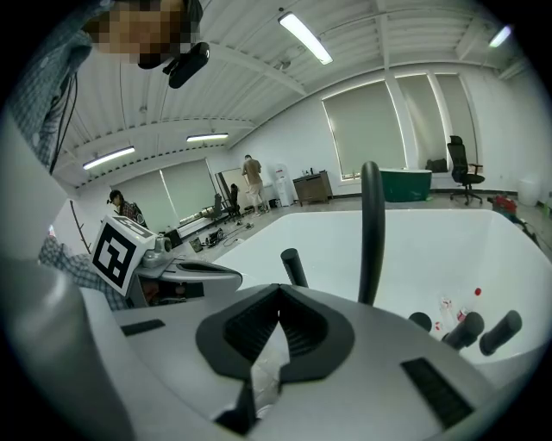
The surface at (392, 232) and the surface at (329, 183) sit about 3.0 meters from each other.
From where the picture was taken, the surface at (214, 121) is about 2.8 meters away.
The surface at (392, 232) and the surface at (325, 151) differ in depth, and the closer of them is the surface at (392, 232).
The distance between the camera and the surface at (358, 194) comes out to 3.0 meters.
